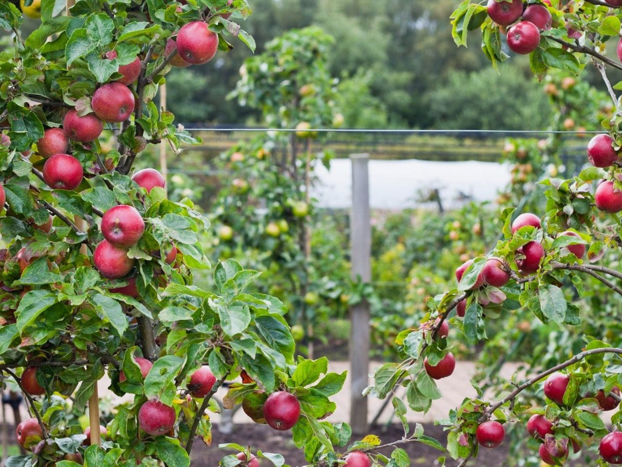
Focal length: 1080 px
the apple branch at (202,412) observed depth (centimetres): 187
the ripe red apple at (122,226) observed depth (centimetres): 176
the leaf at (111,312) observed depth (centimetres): 174
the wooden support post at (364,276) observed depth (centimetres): 477
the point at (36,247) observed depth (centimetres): 186
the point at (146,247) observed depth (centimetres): 181
